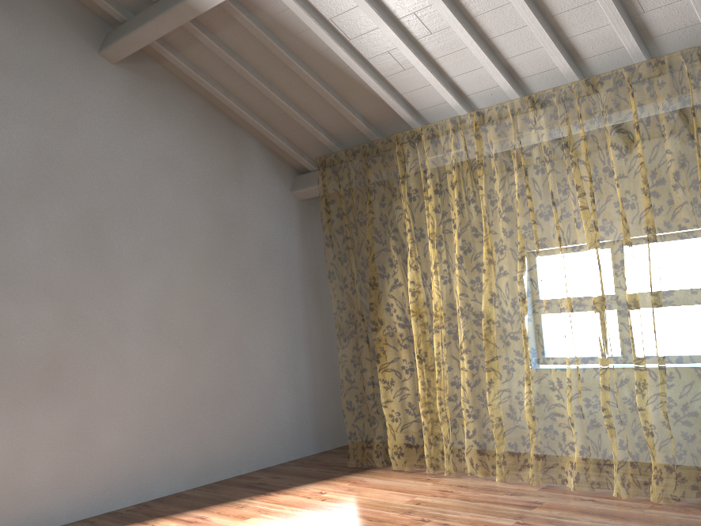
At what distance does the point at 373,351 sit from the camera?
16252 mm

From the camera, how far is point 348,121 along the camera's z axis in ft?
18.5

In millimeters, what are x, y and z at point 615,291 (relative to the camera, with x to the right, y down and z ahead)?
(4620, 498, 12124)

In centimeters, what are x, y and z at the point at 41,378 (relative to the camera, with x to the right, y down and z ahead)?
(-201, 75, 460)

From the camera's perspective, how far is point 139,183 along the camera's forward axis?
5.29m

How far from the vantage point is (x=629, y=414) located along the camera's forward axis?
38.0ft

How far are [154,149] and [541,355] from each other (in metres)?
9.60

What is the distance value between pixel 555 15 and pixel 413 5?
2.81 ft

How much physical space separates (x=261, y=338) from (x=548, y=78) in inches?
122

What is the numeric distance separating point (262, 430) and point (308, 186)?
84.7 inches

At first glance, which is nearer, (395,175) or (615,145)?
(615,145)

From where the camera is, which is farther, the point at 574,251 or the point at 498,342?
the point at 498,342

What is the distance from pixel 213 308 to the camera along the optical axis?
5652 mm

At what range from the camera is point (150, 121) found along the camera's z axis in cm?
542

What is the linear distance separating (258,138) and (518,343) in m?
8.77

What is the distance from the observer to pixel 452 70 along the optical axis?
4.80 meters

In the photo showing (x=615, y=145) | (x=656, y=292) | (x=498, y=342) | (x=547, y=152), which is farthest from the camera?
(x=656, y=292)

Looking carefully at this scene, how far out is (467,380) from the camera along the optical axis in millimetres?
12647

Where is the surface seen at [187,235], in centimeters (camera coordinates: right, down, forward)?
(-128, -22, 555)

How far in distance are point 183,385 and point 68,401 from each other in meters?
0.89

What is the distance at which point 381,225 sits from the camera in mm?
16133

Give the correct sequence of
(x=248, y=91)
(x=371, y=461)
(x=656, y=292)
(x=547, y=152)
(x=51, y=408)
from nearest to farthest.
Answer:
(x=51, y=408) < (x=248, y=91) < (x=547, y=152) < (x=371, y=461) < (x=656, y=292)

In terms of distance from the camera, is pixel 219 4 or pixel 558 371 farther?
pixel 558 371
